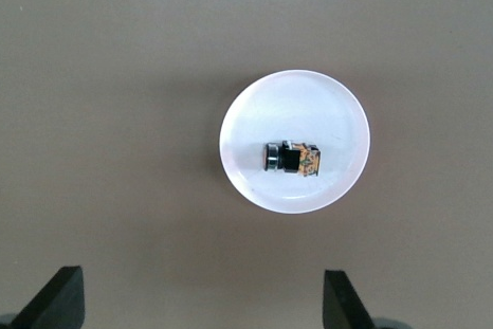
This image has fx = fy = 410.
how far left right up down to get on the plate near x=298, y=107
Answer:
9.5 cm to the right and 4.8 cm up
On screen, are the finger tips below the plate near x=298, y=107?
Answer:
yes
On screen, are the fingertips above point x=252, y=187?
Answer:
no
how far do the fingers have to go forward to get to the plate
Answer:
35.5 cm
